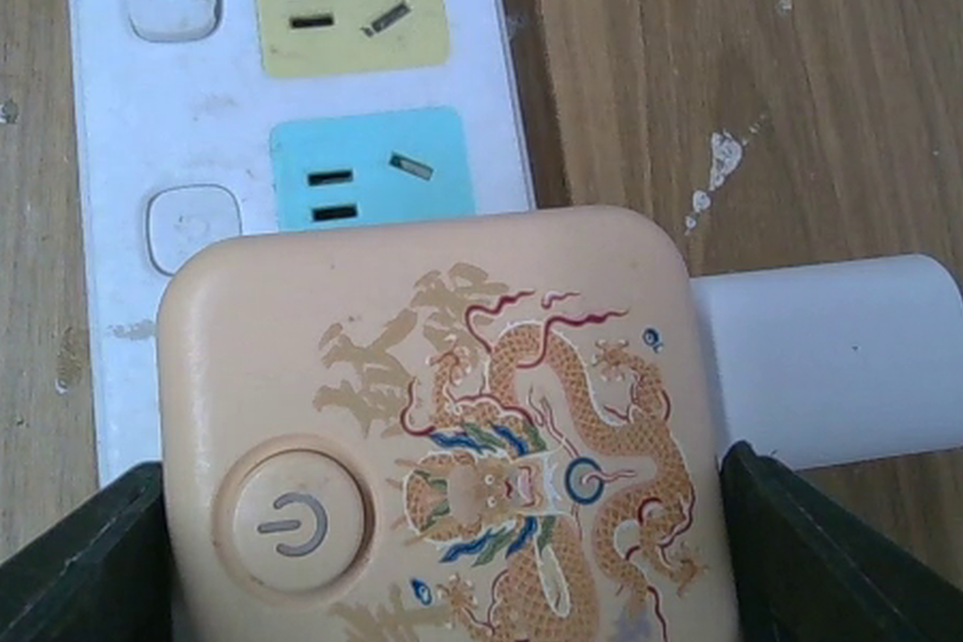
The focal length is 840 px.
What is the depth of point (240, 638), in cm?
7.6
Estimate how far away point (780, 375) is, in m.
0.105
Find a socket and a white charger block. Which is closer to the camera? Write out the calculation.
Socket: pixel (394, 165), depth ≈ 14.7 cm
White charger block: pixel (837, 362), depth ≈ 10.6 cm
Depths: 10.6 < 14.7
Closer to the camera: white charger block
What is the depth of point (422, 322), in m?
0.083
